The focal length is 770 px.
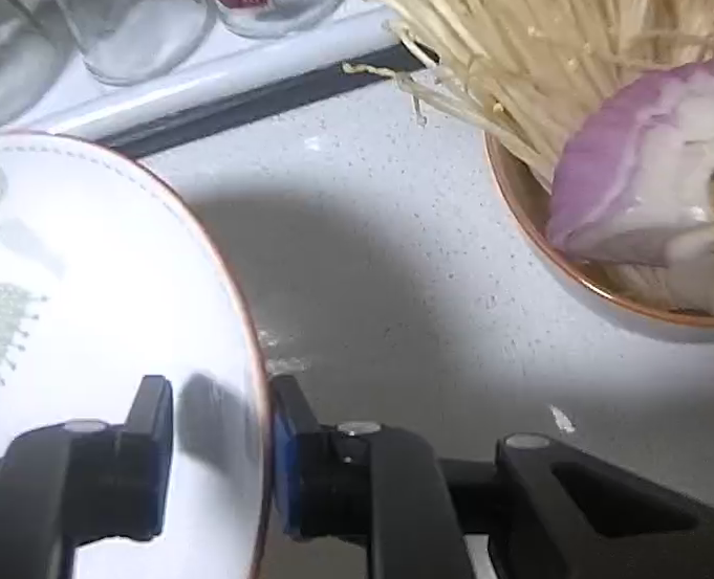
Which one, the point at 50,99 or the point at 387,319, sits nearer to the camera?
the point at 387,319

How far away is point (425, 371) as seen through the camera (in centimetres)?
24.8

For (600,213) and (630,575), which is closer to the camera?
(630,575)

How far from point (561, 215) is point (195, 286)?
0.08 metres

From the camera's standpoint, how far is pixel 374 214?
0.28 metres

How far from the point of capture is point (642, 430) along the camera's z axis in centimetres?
22.6

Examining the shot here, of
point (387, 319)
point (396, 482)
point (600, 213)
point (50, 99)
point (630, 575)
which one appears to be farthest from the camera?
point (50, 99)

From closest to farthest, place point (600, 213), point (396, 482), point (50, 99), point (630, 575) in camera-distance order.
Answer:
1. point (630, 575)
2. point (396, 482)
3. point (600, 213)
4. point (50, 99)

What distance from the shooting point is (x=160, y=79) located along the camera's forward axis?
293 mm

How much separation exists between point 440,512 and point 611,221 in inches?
4.24

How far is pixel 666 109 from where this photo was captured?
15.8 centimetres

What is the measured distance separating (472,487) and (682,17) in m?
0.15

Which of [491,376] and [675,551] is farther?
[491,376]

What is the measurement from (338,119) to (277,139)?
0.03 metres

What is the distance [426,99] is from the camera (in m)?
0.20

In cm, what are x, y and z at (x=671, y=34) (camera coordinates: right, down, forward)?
(8.0, -6.0, 17.4)

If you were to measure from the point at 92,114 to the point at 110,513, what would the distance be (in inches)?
9.31

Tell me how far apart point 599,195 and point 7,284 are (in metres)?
0.15

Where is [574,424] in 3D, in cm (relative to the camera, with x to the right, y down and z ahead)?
(6.7, 4.2, 23.2)

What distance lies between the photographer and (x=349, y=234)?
0.897ft

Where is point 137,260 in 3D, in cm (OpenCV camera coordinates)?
(-5.1, -0.7, 17.8)

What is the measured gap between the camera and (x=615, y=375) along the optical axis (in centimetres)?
23.5

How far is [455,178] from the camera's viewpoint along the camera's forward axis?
0.900 feet
